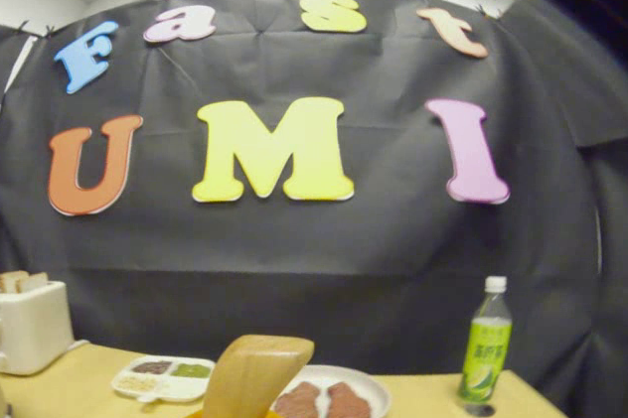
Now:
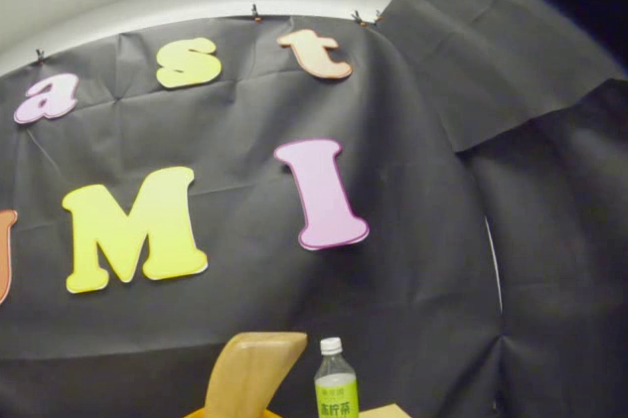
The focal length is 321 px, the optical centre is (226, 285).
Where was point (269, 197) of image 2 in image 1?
[419, 142]
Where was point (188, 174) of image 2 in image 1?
[337, 106]
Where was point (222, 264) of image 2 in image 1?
[368, 195]
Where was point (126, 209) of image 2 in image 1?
[270, 127]
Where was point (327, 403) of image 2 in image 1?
[484, 344]
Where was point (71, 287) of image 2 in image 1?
[197, 195]
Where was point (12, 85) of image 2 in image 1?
[137, 13]
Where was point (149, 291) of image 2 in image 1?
[286, 211]
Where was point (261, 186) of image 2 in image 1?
[411, 131]
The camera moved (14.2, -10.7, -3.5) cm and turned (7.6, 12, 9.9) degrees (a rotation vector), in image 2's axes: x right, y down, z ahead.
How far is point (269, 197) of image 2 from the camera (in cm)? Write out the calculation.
Same point in image 1: (419, 142)
Lens distortion: too large to triangulate
Estimated depth ≈ 69.1 cm
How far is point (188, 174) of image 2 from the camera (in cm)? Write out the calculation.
Same point in image 1: (337, 106)
Lens distortion: too large to triangulate
Estimated depth ≈ 72.1 cm
